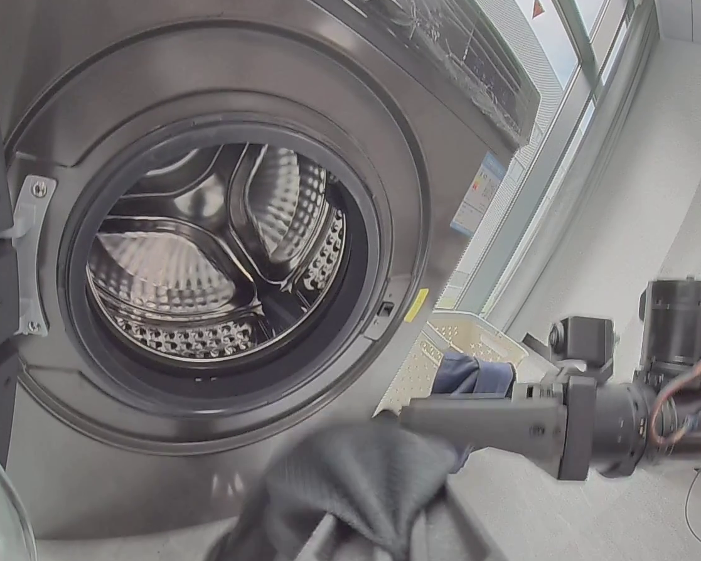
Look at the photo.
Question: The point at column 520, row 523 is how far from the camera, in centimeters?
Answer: 68.7 centimeters

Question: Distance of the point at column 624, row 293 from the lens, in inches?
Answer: 67.4 inches

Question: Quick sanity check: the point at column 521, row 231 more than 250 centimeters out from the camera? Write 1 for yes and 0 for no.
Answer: 0

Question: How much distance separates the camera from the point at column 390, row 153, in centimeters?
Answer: 31.4 centimeters

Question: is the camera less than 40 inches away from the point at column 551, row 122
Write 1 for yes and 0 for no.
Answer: 0

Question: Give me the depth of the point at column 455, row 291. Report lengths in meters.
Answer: 2.111 meters

